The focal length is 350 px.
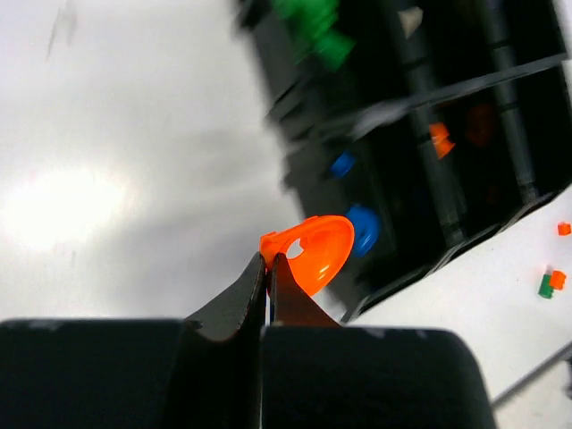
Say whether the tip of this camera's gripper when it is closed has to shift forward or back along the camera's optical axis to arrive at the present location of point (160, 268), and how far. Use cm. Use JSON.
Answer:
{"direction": "forward", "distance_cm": 14.9}

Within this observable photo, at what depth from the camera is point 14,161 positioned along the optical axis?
0.258 meters

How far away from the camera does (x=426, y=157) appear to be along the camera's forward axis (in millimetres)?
318

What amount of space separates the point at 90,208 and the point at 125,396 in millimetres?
286

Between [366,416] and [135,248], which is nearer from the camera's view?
[366,416]

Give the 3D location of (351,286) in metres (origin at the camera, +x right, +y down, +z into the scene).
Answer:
(0.056, 0.058, 0.293)

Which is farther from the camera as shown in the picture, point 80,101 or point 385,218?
point 385,218

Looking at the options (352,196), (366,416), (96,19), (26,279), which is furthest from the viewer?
(352,196)

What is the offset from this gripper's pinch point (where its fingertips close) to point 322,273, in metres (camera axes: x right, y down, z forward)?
(0.024, 0.010, 0.020)

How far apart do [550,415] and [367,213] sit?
0.447 m

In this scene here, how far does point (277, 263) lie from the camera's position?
0.129 meters

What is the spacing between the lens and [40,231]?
0.866ft

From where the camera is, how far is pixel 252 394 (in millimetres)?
73

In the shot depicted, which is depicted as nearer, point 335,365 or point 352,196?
point 335,365

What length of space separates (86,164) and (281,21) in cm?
18.8

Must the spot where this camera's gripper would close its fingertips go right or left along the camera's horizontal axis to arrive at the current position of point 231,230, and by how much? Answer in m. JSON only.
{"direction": "left", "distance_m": 0.043}

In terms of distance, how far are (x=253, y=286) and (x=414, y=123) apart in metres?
0.265

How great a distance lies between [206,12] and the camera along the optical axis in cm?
31.7

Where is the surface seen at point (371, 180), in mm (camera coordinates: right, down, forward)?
(95, -40, 385)

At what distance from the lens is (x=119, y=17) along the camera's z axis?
0.288m

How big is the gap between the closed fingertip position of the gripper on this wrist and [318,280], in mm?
32

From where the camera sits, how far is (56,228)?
0.880ft

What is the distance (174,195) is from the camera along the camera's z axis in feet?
0.998

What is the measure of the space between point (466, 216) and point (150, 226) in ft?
1.229

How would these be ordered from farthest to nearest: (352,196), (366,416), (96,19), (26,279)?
(352,196) > (96,19) > (26,279) > (366,416)

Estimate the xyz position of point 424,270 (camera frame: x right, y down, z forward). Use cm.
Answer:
(14.3, 5.5, 35.9)

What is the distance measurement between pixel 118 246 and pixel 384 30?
294 millimetres
